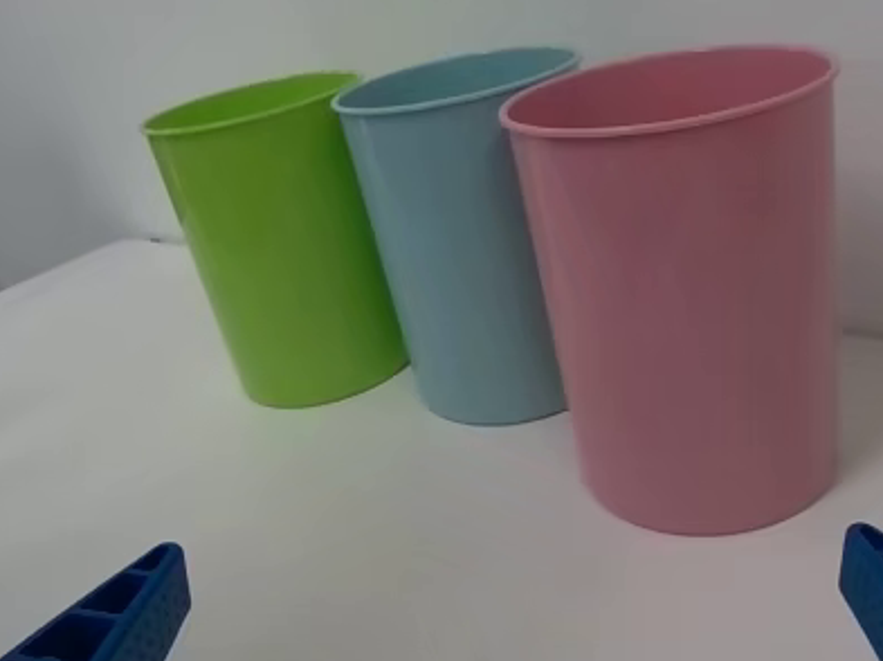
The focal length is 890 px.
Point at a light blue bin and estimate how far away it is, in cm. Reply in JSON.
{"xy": [439, 180], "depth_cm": 52.4}
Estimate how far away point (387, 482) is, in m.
0.56
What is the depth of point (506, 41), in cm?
68.7
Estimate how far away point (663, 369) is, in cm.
42.3
